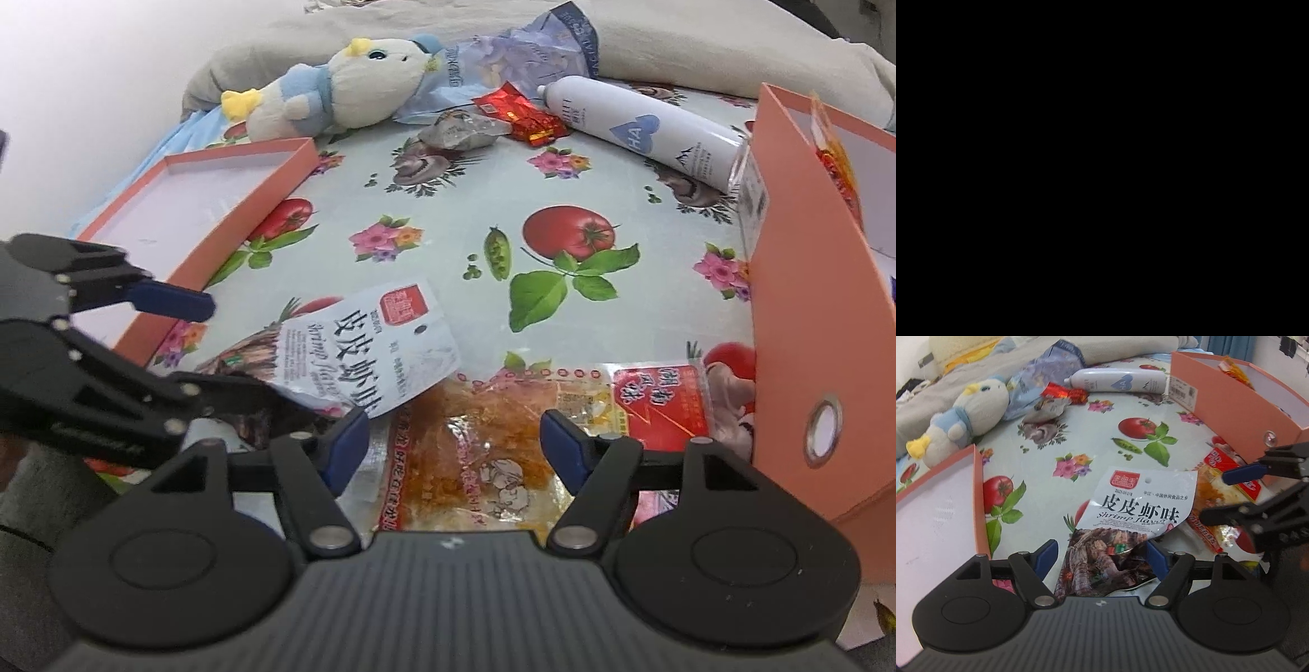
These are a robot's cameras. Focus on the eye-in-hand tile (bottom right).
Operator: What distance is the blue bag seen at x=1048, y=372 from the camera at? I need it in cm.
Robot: 37.2
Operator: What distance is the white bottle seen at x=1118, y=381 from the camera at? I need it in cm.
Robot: 36.6
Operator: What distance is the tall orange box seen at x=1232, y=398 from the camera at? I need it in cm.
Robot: 22.8
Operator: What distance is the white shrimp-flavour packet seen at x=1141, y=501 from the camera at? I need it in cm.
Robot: 17.1
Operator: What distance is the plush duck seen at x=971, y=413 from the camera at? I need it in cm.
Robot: 27.0
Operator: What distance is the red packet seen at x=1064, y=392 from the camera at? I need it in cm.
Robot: 37.5
